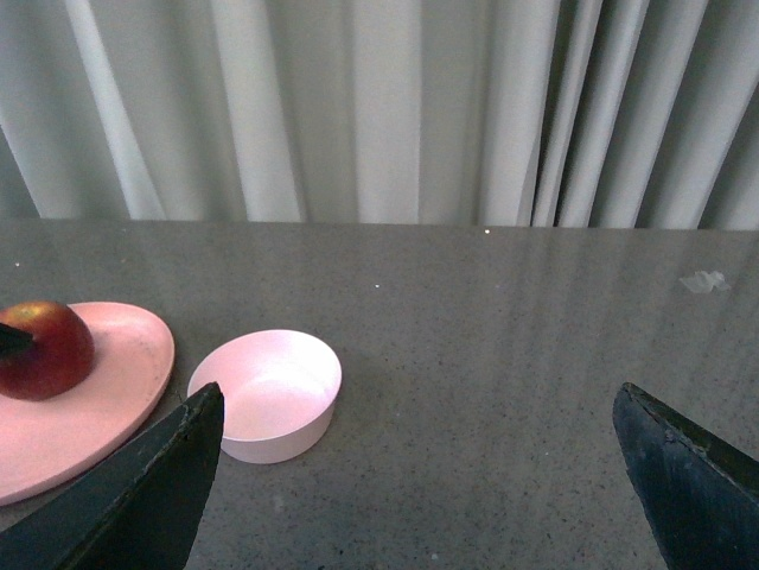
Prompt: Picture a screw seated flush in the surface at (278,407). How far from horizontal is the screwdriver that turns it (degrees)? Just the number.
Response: 89

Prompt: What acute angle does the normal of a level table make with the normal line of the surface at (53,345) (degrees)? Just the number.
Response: 69

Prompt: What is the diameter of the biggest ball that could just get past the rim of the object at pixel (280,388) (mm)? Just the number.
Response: 114

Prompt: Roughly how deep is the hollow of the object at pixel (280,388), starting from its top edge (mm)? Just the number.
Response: 39

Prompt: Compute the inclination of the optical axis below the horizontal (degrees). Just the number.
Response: 32

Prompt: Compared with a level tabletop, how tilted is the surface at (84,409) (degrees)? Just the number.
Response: 1

